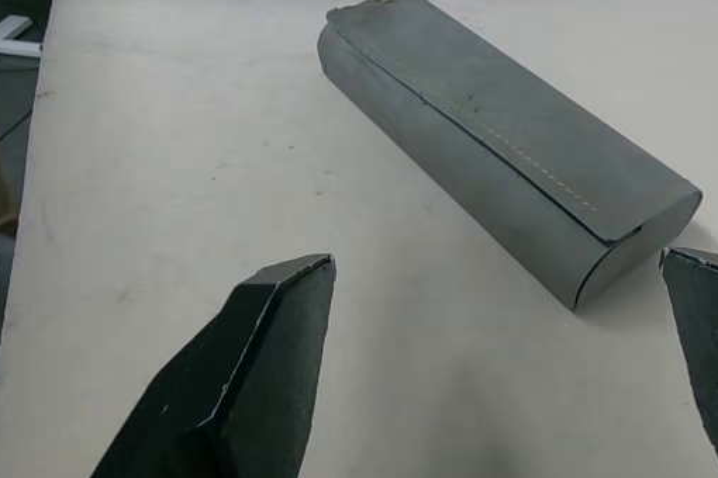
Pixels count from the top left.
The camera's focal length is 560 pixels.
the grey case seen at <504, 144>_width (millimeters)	51
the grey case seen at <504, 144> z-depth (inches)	6.5
